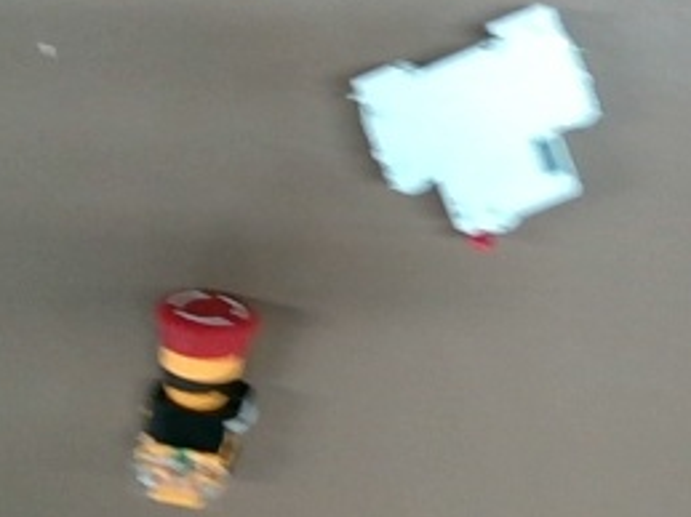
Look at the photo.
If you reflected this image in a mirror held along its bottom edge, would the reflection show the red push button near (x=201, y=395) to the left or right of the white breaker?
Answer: left
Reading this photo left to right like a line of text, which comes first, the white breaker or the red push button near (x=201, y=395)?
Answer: the red push button
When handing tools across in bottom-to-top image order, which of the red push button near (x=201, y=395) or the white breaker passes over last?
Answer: the white breaker
